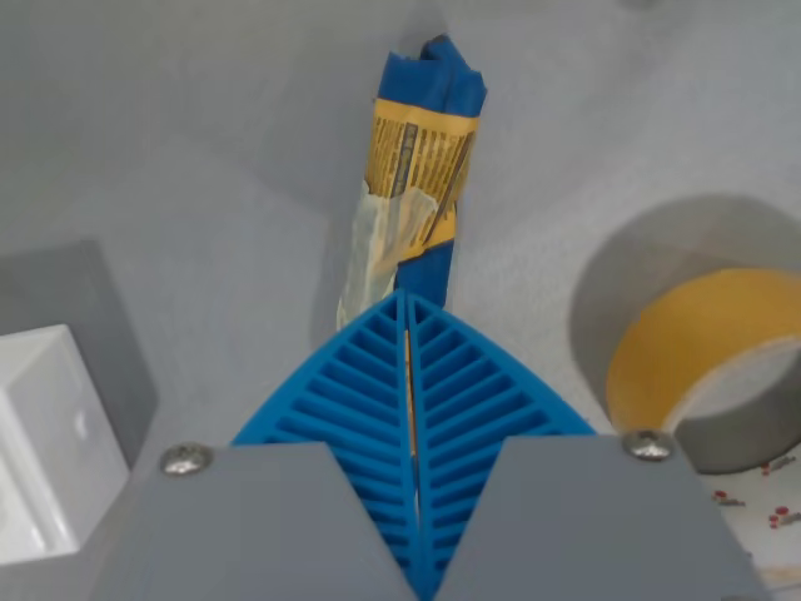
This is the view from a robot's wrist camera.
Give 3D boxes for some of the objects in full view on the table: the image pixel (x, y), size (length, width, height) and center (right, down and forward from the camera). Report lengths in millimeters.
1. blue and yellow wrapper: [428, 107]; [76, 28, 36]; [5, -36, 223] mm

